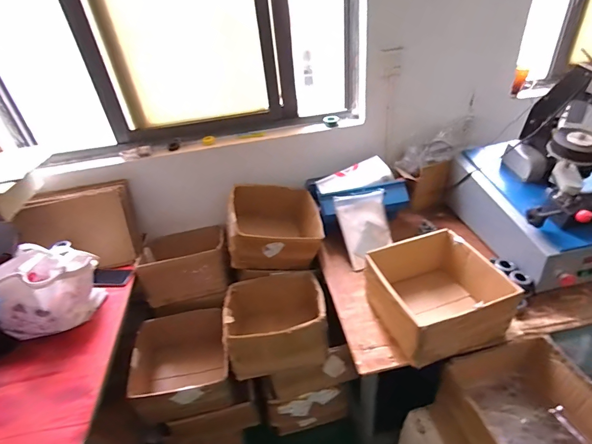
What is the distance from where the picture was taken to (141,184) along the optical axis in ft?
4.718

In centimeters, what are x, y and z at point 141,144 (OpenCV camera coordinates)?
(-61.5, -30.8, 139.9)

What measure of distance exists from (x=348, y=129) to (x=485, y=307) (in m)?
0.894

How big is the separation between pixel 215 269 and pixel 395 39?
1.081 m

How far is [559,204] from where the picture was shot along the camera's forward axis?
3.492ft

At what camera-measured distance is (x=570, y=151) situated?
3.409ft

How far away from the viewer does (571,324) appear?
1.023 m

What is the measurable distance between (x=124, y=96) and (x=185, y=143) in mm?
276

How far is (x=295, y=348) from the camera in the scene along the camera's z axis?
1.073m

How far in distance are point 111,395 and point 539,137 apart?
1.819 meters

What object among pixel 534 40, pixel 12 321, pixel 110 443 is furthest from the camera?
pixel 534 40

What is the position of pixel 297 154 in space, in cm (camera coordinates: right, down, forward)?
(0.8, -30.0, 155.2)

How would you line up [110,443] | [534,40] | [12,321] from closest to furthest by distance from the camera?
[12,321] → [110,443] → [534,40]

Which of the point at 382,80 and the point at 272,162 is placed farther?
the point at 272,162

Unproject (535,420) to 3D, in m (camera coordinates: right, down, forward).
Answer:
(0.680, 0.564, 0.996)

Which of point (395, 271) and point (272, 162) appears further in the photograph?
point (272, 162)

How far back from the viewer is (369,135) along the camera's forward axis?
4.921 ft

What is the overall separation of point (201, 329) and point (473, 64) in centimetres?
147.9

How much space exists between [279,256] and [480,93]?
1049 millimetres

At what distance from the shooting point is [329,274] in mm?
1272

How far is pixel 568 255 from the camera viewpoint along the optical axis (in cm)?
103.5

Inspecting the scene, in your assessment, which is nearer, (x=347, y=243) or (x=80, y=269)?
(x=80, y=269)

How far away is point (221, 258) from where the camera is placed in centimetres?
133.3
